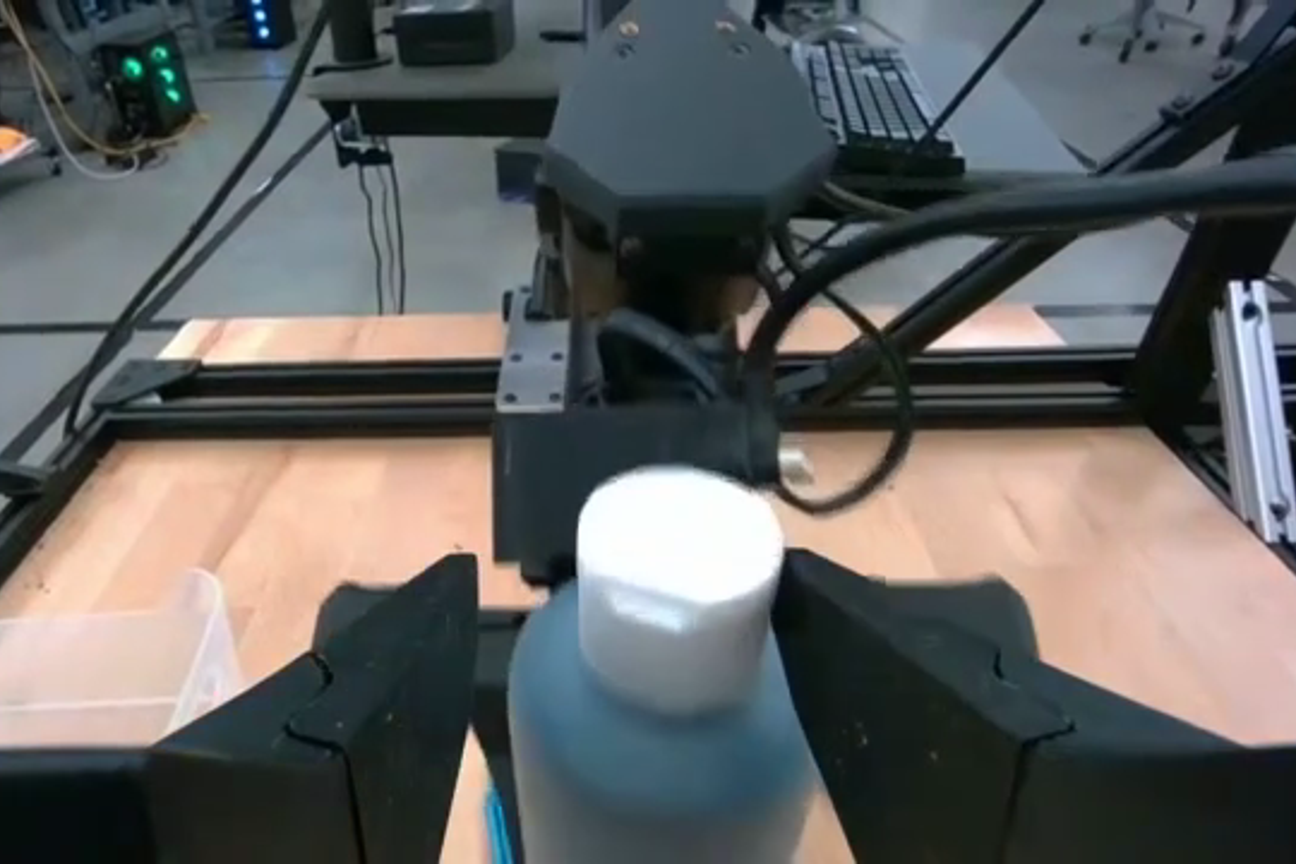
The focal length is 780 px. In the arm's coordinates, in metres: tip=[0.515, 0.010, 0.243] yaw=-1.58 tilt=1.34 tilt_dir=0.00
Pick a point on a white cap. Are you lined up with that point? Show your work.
White cap: pixel (678, 565)
Spot straight below the gripper: (618, 575)
Offset right in the image ≈ 0.007 m
Offset up in the image ≈ -0.009 m
Image right, in the arm's axes = (cos(yaw), sin(yaw)) = (cos(-1.58), sin(-1.58)) = (-0.009, -1.000)
Image up, in the arm's axes = (-sin(yaw), cos(yaw)) = (1.000, -0.009)
Move = offset right * image right + offset up * image up = 0.007 * (-0.009, -1.000) + (-0.009) * (1.000, -0.009) = (-0.009, -0.007) m
Target = tip + move = (0.515, 0.010) + (-0.009, -0.007) = (0.506, 0.003) m
Distance to move = sqrt((-0.009)^2 + (-0.007)^2) = 0.011 m
Lined up (within 0.02 m)? 0.011 < 0.02, so yes
